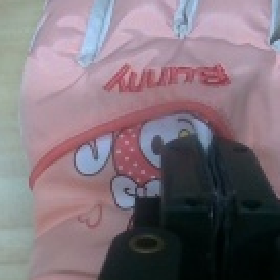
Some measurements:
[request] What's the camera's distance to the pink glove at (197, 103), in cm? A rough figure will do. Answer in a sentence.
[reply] The distance from the camera to the pink glove at (197, 103) is 12 cm.
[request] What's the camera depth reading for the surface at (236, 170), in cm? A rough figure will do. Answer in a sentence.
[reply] Seen from the camera, the surface at (236, 170) lies at a depth of 9 cm.
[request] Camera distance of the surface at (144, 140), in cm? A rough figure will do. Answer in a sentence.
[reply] Seen from the camera, the surface at (144, 140) lies at a depth of 11 cm.
